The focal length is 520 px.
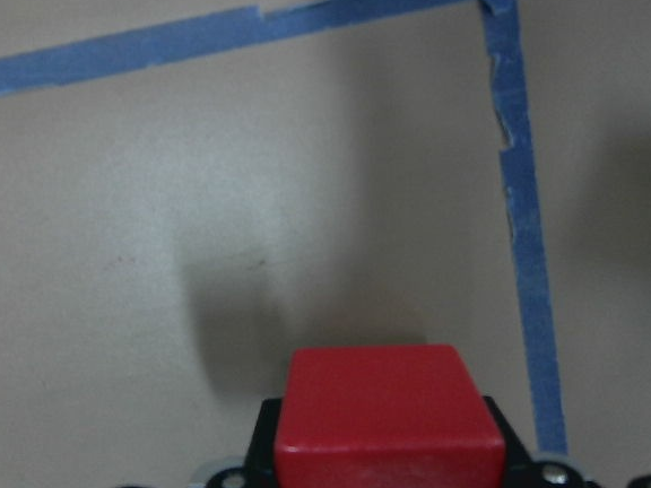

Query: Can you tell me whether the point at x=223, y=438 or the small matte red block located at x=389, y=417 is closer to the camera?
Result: The small matte red block located at x=389, y=417
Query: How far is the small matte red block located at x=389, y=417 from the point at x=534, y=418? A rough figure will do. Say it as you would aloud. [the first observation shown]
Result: Three inches
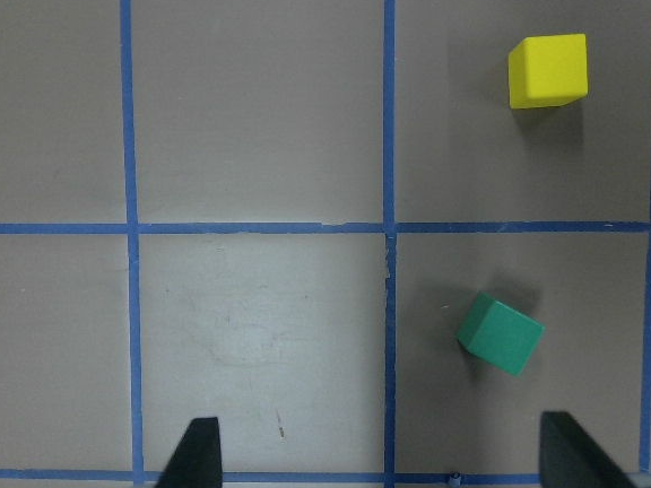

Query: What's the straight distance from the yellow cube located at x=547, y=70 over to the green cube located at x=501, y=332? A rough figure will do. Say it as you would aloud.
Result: Nine inches
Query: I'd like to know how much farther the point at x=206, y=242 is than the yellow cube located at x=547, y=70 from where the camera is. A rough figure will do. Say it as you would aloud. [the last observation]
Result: Three inches
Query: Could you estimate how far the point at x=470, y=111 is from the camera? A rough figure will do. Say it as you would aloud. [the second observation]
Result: Nineteen inches
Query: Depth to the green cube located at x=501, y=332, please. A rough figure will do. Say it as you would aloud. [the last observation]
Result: Seventeen inches
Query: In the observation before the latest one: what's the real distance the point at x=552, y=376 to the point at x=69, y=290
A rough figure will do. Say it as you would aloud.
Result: Six inches
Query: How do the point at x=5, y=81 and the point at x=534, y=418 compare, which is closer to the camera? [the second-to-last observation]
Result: The point at x=5, y=81
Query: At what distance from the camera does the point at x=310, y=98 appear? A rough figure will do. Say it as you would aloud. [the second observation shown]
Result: Nineteen inches
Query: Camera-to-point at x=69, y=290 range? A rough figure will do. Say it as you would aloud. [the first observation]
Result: Six inches
